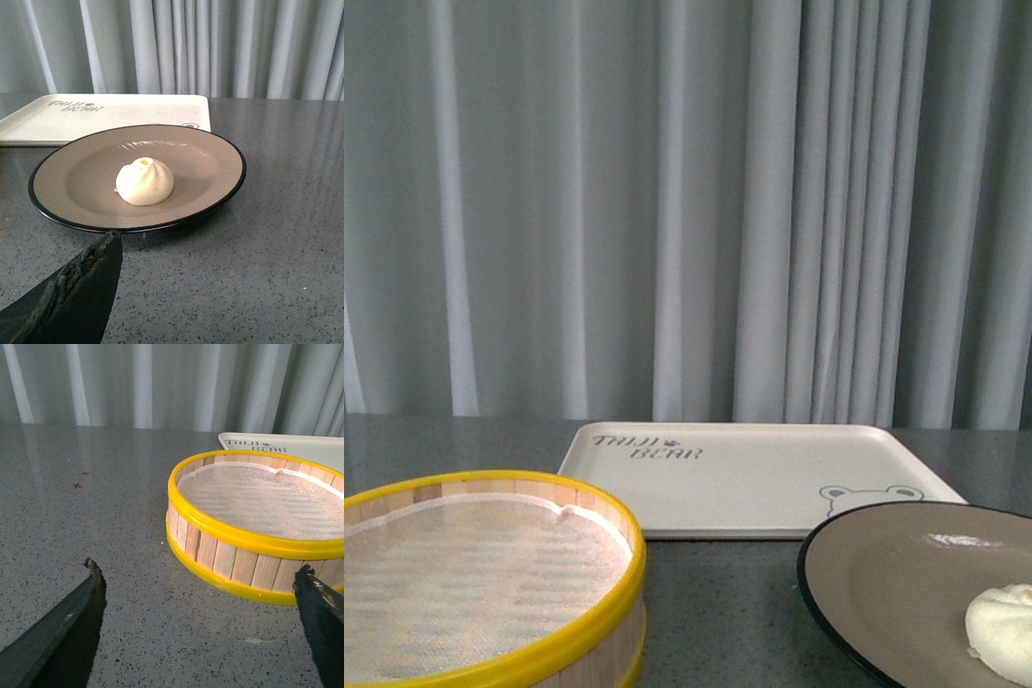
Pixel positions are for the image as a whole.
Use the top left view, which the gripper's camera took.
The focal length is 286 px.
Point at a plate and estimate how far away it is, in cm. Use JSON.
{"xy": [202, 162], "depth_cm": 35.1}
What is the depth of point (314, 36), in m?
0.681
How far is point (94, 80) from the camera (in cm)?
70.5
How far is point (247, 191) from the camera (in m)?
0.353
